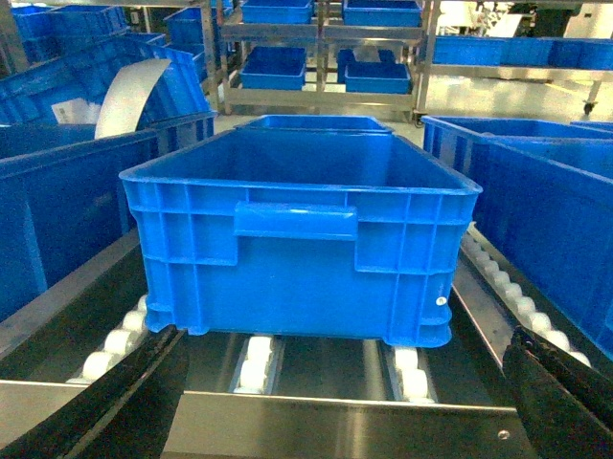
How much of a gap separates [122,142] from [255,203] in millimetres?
373

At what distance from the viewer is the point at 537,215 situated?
50.8 centimetres

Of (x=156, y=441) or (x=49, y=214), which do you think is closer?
(x=156, y=441)

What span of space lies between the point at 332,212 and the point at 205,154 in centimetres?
30.3

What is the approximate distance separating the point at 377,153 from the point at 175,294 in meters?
0.48

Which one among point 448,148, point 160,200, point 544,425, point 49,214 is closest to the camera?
point 544,425

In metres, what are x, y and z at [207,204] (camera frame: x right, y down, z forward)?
(-0.091, -0.030, 0.328)

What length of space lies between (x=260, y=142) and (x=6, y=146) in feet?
1.54

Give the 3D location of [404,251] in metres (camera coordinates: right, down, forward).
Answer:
(0.079, 0.011, 0.340)

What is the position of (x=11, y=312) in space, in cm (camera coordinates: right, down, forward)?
(-31.1, 7.5, 39.3)

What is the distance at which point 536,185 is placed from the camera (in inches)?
20.13

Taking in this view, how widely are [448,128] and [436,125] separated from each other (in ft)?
0.33

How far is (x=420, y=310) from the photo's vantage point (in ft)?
1.18

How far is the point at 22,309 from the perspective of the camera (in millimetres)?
392

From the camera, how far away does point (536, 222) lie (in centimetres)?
51.1

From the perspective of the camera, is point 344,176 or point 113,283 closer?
point 113,283

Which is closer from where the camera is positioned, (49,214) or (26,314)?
(26,314)

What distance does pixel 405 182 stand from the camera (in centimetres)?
58.5

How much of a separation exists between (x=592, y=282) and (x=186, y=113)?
86.1 cm

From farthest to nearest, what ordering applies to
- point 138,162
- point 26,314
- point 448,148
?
point 448,148 > point 138,162 > point 26,314

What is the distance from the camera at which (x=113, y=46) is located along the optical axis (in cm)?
71.6

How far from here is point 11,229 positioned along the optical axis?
384 millimetres

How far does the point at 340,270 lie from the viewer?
351mm
